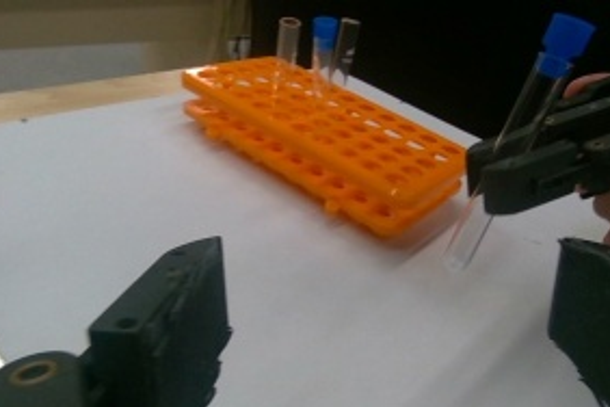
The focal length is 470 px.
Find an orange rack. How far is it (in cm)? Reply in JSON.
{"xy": [370, 163], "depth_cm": 34.9}
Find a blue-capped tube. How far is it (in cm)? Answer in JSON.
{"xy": [565, 37], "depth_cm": 17.4}
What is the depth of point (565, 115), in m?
0.223
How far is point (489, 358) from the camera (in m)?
0.288
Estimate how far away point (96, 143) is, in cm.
38.1
